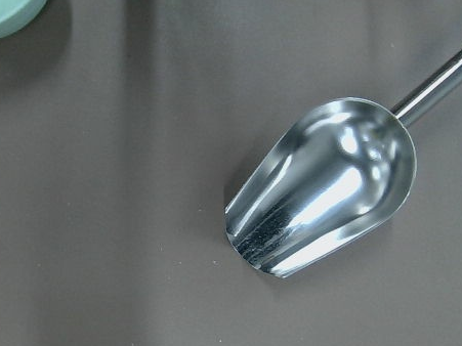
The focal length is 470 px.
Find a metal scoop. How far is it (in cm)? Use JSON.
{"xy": [335, 177], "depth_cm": 35.7}
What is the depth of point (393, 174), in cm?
34.7
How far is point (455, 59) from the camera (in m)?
0.332
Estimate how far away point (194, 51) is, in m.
0.383
